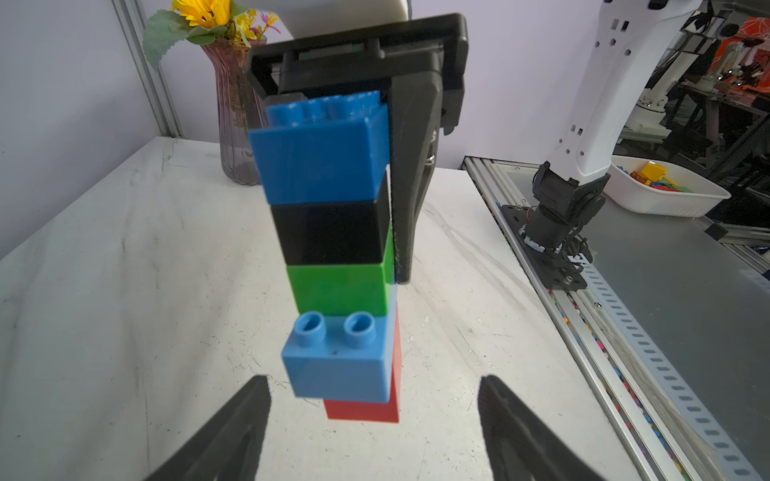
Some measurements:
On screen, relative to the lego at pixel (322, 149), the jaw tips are lower.
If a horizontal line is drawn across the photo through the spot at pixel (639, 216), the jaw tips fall below it.
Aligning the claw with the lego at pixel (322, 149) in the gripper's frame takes 1.5 centimetres to the left and 7.5 centimetres up.
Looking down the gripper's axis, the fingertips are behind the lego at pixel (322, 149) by 1.1 centimetres.
